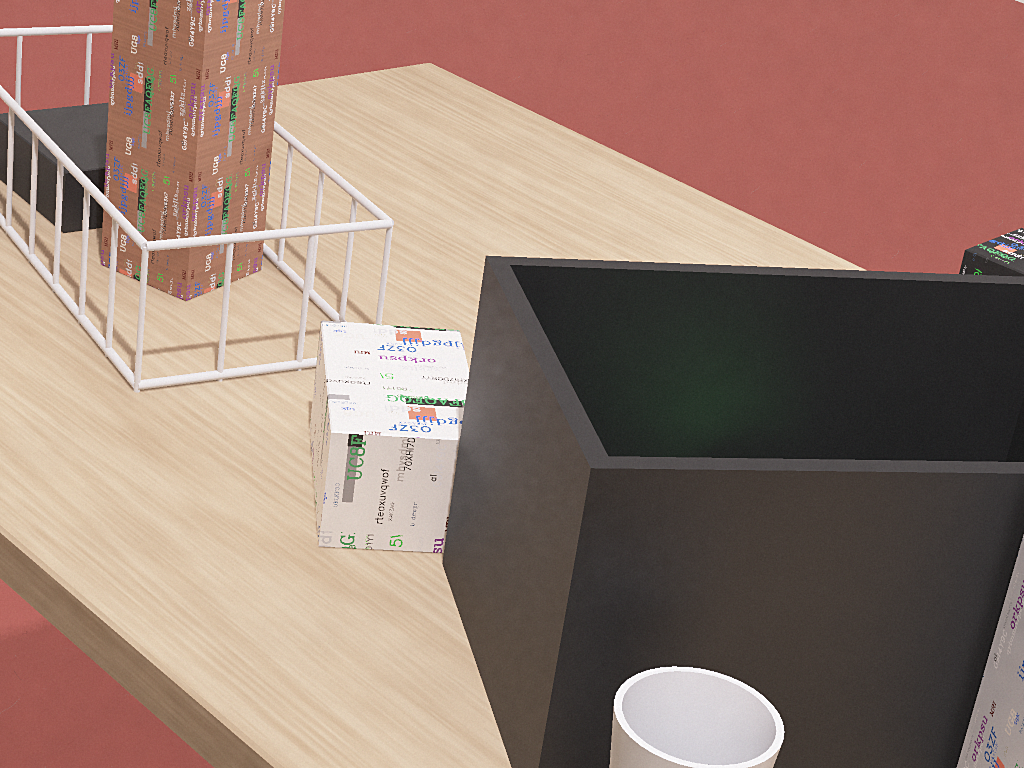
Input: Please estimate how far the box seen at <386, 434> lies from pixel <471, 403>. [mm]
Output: ~53 millimeters
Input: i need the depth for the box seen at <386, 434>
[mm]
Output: ~1001 millimeters
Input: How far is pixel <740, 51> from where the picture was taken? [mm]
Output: ~5106 millimeters
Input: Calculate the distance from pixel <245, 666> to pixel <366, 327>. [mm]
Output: ~244 millimeters
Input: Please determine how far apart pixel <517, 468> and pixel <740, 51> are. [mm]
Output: ~4346 millimeters
